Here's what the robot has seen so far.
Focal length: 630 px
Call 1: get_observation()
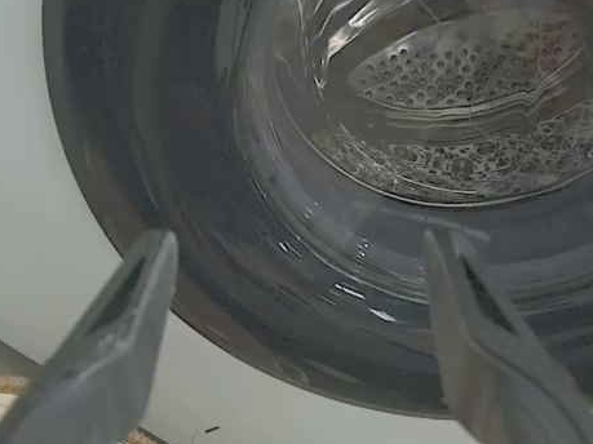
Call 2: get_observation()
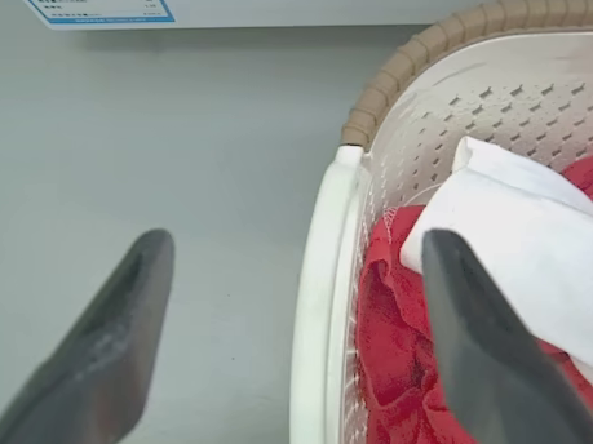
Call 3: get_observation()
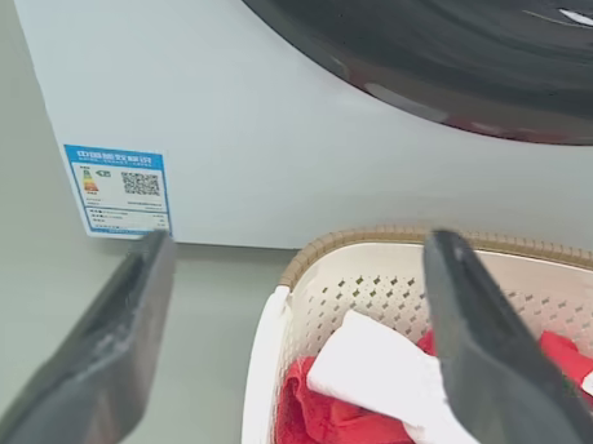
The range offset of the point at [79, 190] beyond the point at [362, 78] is 5 in.
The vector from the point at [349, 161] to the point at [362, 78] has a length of 4 in.
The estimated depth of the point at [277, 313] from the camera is 15 in.
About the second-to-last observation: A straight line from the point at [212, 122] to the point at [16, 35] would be 6 in long.
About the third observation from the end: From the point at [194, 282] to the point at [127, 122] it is 5 in.
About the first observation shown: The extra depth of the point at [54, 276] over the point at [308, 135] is 3 in.
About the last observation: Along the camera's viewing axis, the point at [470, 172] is 18 in out.
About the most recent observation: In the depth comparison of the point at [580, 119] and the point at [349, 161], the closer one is the point at [580, 119].
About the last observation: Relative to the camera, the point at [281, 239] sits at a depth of 21 in.
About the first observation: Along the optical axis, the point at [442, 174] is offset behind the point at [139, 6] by 4 in.
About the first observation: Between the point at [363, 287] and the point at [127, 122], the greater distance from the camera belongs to the point at [363, 287].
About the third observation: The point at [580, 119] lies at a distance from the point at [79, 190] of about 14 in.
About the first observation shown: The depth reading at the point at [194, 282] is 16 in.
